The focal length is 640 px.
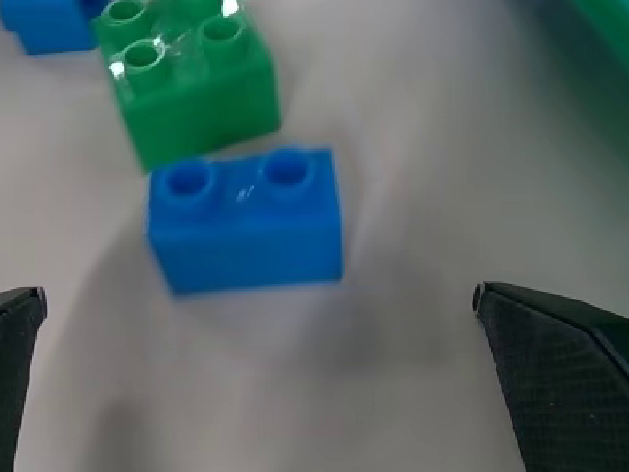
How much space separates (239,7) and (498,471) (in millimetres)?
98

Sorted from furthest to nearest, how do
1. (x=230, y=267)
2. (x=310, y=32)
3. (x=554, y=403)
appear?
1. (x=310, y=32)
2. (x=230, y=267)
3. (x=554, y=403)

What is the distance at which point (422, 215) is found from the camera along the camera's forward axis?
124 millimetres

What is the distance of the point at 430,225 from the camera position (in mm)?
122

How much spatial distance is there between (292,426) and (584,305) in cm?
4.7

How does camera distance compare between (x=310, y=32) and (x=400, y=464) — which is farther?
(x=310, y=32)

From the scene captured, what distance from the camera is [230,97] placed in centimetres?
12.4

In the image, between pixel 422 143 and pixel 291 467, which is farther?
pixel 422 143

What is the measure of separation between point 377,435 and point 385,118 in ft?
0.223

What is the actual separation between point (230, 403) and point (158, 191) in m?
0.037

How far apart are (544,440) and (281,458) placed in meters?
0.039

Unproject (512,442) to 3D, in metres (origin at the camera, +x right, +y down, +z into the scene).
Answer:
(0.029, 0.031, 0.098)

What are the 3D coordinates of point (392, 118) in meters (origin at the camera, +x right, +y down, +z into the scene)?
(0.016, -0.025, 0.138)

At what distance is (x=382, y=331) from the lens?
111 millimetres

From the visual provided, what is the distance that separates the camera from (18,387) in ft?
0.273

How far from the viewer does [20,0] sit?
144 millimetres

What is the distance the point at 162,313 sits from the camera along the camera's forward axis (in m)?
0.115

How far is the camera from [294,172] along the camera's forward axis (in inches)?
4.14

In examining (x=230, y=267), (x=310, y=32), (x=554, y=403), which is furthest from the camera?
(x=310, y=32)

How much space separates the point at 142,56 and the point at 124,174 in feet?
0.085

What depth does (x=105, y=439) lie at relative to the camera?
101 millimetres

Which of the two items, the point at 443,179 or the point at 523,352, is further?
the point at 443,179

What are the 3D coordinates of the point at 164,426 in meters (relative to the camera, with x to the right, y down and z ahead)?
(-0.025, 0.032, 0.102)
